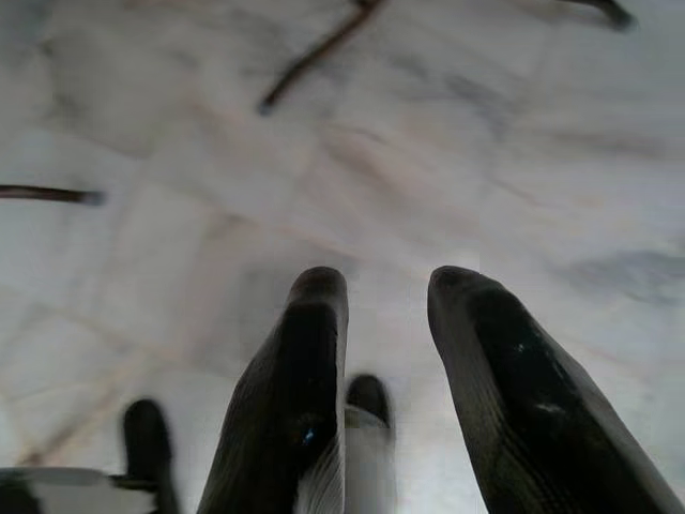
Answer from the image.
- Find the distance between point [529, 85] and the camera.
- About 0.754 metres.
- Say whether point [279, 203] is located less than 2 metres from the camera that shot this.
- Yes.
- what depth is point [239, 84] at
- About 0.797 metres.
- How far is it from point [279, 203] over to point [579, 58]?
- About 0.591 metres.
- Find the distance between point [579, 58] and the camera.
- About 0.765 metres.
- Give me the depth of point [142, 177].
- About 0.782 metres.
